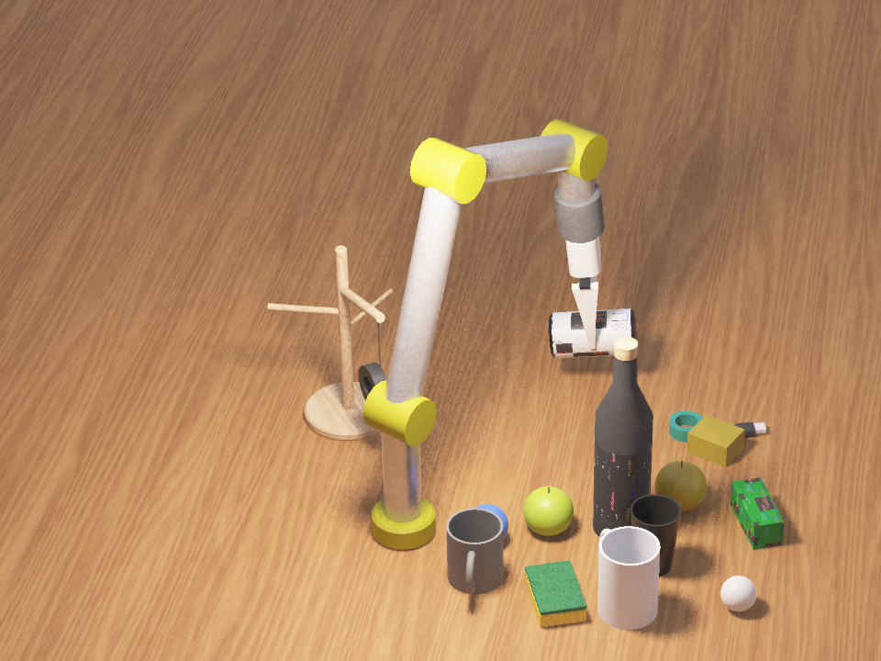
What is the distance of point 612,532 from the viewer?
10.464ft

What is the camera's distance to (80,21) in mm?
4602

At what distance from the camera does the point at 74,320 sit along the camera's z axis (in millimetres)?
3795

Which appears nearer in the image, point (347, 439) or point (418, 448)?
point (418, 448)

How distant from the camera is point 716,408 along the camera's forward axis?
3.578m

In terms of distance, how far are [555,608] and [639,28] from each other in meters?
1.639

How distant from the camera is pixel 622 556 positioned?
321.9 cm

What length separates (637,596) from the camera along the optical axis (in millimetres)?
3162

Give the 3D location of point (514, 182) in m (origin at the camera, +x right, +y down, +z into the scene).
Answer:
(0.122, -0.244, 4.103)

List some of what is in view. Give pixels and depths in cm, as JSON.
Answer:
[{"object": "can", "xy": [574, 336], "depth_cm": 355.8}, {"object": "block", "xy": [716, 441], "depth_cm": 345.9}]

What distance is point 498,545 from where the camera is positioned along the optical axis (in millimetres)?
3230

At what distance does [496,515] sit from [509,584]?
0.095m

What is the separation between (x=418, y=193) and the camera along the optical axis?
4.081 metres

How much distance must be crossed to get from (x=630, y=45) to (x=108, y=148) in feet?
3.155

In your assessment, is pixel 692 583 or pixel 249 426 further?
pixel 249 426

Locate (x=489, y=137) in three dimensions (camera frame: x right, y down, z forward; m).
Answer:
(0.083, -0.327, 4.225)

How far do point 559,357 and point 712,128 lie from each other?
808mm

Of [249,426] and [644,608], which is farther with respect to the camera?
[249,426]
